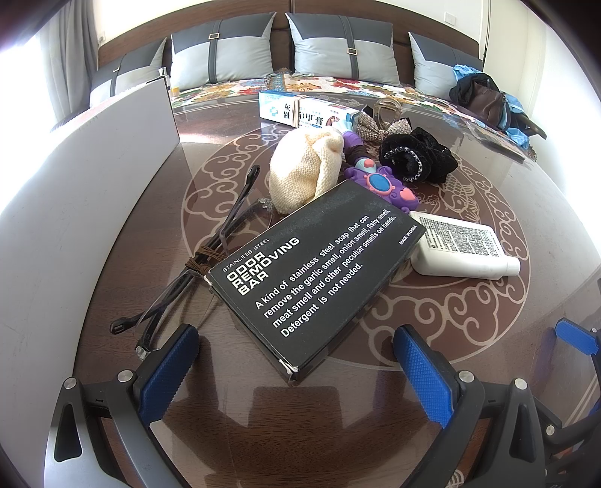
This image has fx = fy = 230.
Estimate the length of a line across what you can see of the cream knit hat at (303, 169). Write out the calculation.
Real span: about 4.3 cm
Edges: (269, 167), (339, 172)
Span in pixels = sqrt((339 - 269)^2 + (172 - 167)^2) = 70 px
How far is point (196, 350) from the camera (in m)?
0.105
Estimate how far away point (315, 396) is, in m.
0.096
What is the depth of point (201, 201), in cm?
17.8
